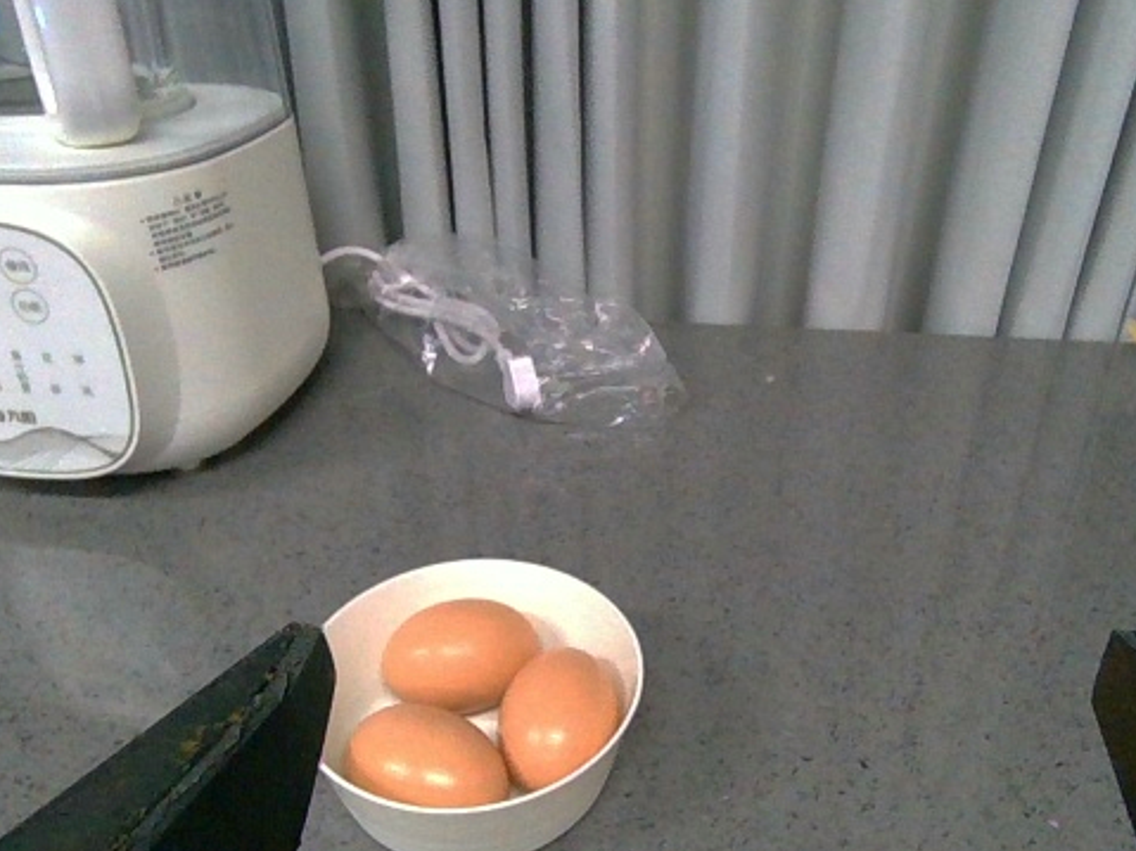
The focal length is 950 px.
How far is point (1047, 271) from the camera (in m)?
0.667
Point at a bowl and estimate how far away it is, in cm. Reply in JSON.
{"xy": [563, 608], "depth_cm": 36.6}
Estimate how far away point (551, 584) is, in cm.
36.8
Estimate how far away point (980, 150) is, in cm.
63.8
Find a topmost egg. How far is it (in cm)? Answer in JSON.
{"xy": [454, 657], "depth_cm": 34.0}
